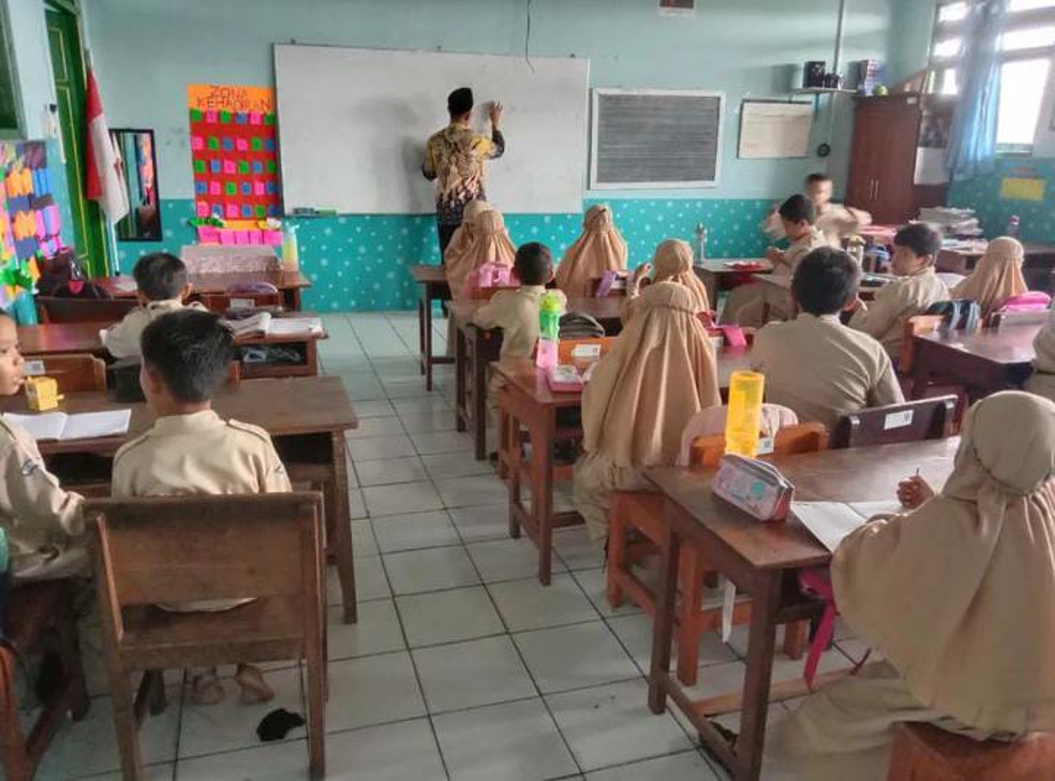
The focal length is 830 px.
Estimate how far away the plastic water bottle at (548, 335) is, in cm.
291.8
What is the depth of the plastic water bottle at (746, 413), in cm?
206.8
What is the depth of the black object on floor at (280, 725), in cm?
213.9
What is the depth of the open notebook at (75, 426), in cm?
221.7
